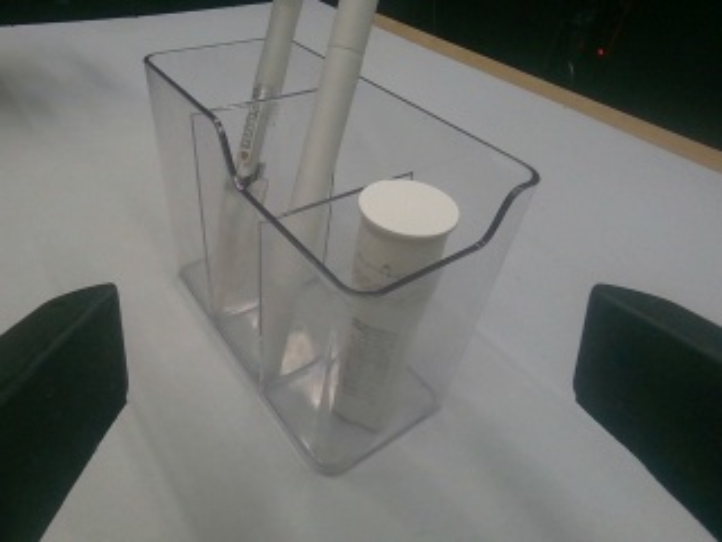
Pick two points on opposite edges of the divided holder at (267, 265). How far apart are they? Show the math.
True size ≈ 12.7 cm
Edges: (165, 182), (467, 340)
Size in pixels = √((467 - 165)² + (340 - 182)²) = 341 px
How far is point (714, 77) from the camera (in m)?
1.507
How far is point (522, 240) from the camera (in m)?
0.277
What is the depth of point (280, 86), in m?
0.200
